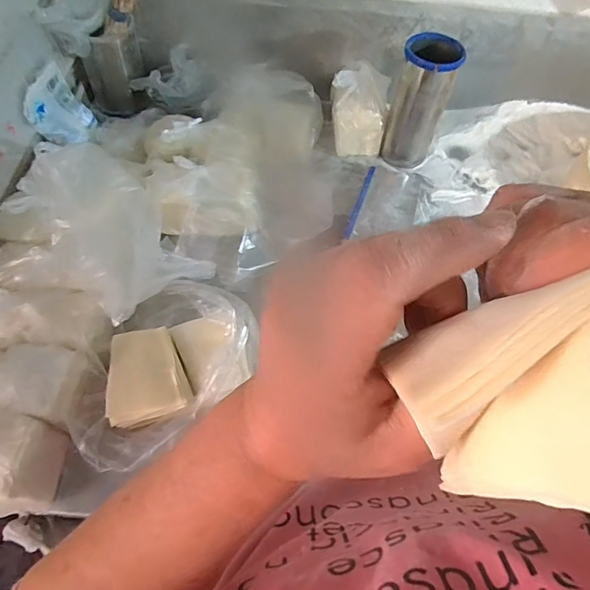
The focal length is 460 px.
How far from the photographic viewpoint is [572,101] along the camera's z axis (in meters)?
0.943

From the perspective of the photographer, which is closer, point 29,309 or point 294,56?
point 29,309

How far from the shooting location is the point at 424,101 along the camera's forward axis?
758 mm

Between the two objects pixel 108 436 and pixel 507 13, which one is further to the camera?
pixel 507 13

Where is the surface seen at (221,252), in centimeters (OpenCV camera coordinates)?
(-11.2, -6.4, 70.0)

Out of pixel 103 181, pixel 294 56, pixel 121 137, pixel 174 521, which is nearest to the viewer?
pixel 174 521

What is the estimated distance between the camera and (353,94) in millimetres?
776

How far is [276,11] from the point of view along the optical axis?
791 millimetres

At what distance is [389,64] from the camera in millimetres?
867

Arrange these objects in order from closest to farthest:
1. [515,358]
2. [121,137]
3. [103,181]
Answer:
[515,358], [103,181], [121,137]

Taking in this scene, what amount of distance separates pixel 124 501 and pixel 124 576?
1.25 inches

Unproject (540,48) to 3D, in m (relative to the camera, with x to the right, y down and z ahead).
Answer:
(0.446, -0.447, 0.839)

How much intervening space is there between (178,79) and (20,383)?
606 mm

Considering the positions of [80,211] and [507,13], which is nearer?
[80,211]

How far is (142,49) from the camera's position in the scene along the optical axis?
859 mm

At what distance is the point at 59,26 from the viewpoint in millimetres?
735

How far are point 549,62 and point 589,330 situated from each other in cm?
97.7

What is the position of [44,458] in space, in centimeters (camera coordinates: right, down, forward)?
(-27.3, 17.9, 50.6)

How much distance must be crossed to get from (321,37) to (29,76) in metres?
0.487

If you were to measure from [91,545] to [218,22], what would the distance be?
0.857 metres

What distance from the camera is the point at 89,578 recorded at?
213 mm

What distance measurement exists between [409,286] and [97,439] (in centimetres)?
49.7

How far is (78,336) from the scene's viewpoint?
54.2 cm
